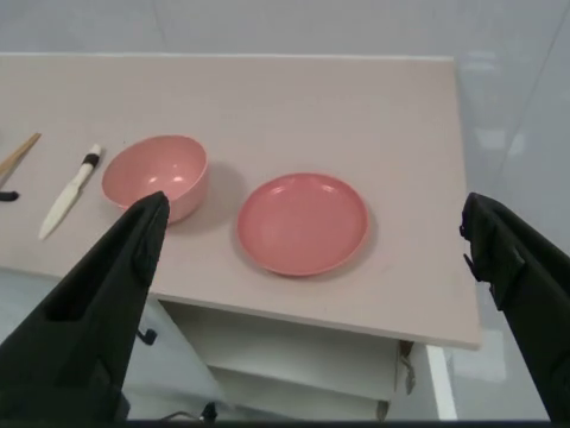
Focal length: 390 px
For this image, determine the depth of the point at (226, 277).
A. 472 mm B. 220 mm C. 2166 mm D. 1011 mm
A

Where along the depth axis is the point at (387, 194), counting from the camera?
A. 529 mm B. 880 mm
A

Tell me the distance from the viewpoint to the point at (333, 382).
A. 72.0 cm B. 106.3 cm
A

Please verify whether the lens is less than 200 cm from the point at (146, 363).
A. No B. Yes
B

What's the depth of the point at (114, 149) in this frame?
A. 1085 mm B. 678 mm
B

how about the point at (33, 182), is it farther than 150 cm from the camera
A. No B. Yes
A

